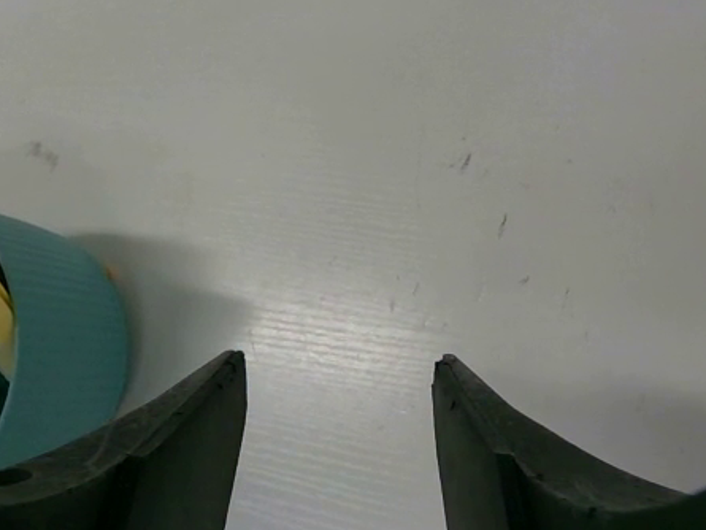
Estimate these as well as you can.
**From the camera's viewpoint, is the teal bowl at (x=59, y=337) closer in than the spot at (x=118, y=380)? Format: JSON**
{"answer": true}

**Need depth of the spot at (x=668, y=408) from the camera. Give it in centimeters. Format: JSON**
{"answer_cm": 26.4}

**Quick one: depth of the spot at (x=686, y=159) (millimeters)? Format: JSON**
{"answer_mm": 278}

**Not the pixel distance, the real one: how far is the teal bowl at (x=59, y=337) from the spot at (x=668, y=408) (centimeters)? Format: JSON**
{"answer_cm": 27.1}

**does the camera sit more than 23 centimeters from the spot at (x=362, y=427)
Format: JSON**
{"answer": true}

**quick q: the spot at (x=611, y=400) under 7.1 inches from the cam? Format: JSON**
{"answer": false}

